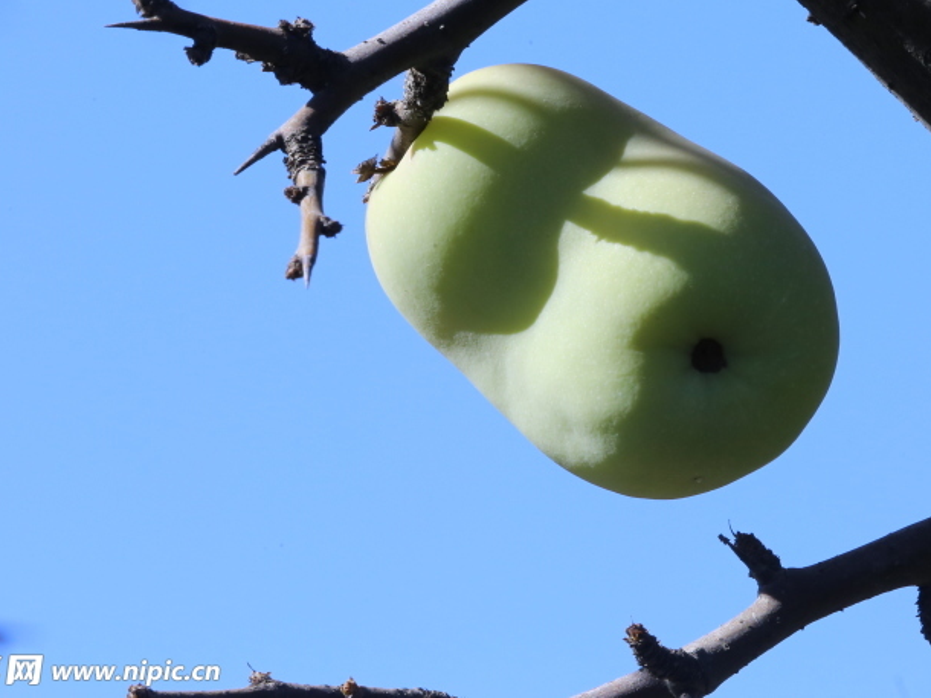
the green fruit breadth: 7.4 cm.
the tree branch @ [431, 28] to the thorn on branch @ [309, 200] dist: 4.2 cm.
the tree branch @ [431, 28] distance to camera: 34.1 cm.
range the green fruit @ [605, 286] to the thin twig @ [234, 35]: 10.9 cm.
